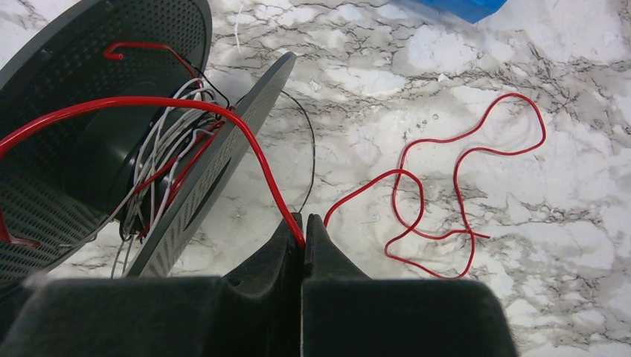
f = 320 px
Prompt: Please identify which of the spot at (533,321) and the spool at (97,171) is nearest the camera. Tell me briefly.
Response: The spool at (97,171) is in front.

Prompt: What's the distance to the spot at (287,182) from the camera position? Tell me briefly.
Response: Approximately 309 mm.

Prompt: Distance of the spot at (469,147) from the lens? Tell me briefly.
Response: Its depth is about 323 mm.

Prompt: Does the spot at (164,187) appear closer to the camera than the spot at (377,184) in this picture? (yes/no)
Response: yes

